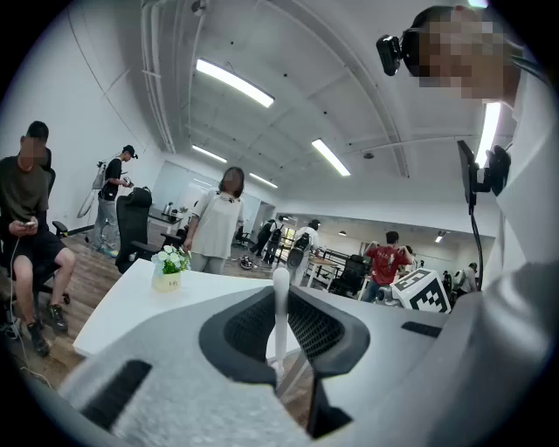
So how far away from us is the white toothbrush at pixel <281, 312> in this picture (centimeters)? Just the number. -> 9
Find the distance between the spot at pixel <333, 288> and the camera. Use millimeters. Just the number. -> 3234
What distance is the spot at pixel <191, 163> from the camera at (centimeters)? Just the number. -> 443
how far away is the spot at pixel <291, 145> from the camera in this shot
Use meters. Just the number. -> 3.80
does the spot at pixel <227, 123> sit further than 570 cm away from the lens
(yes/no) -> No.
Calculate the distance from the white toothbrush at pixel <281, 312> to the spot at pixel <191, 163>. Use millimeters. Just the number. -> 6078
